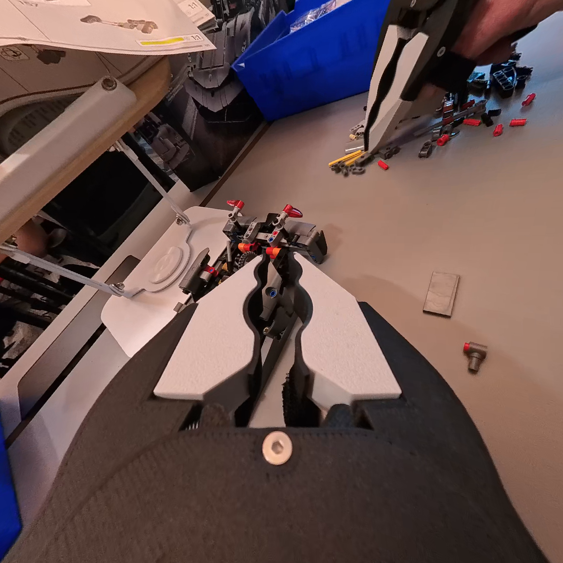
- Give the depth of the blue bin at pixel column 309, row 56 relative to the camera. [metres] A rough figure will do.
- 0.34 metres
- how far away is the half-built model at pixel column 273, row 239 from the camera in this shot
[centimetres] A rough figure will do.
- 22 centimetres
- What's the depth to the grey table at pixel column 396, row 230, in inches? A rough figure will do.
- 8 inches
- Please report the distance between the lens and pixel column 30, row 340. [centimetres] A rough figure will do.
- 186 centimetres
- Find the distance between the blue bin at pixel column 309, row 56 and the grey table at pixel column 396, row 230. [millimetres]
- 313 millimetres
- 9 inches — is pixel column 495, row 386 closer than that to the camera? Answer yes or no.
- Yes
